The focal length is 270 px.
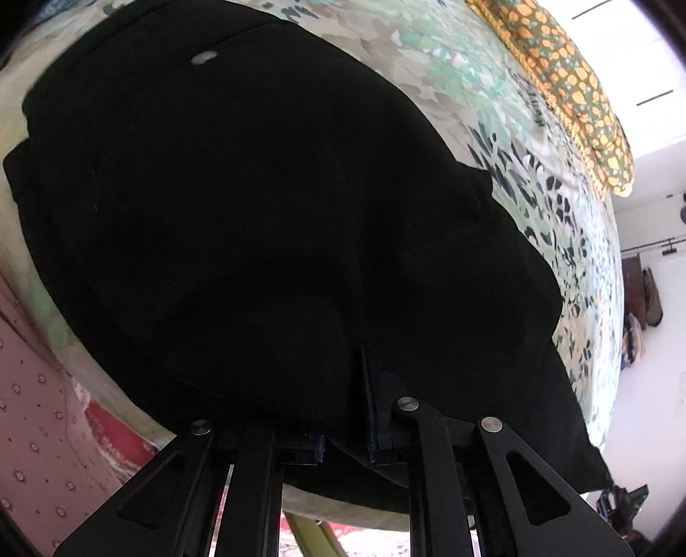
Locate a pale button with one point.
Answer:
[203, 58]

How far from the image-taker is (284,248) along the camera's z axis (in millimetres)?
100

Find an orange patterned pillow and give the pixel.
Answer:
(563,80)

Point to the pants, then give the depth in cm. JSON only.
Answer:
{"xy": [240, 200], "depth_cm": 9.5}

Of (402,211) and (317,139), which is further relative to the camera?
(402,211)

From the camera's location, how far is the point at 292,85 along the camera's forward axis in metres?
0.11

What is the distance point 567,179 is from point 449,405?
637 mm

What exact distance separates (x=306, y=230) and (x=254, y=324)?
1.63 inches

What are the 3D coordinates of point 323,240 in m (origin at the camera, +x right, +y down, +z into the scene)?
(-0.008, -0.015, 0.109)

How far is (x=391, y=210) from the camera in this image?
0.14 meters

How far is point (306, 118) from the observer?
0.374 feet

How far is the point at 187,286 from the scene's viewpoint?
0.08 meters

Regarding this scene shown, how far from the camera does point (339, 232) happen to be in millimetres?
115

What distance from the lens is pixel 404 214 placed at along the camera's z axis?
0.14m

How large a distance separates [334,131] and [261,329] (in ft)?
0.33

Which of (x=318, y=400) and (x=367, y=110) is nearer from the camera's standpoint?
(x=318, y=400)

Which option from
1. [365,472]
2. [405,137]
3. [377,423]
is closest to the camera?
[377,423]

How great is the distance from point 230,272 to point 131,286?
4.1 cm

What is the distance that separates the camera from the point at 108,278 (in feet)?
0.26

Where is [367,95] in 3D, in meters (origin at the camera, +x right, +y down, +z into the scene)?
(0.015, -0.108, 0.136)
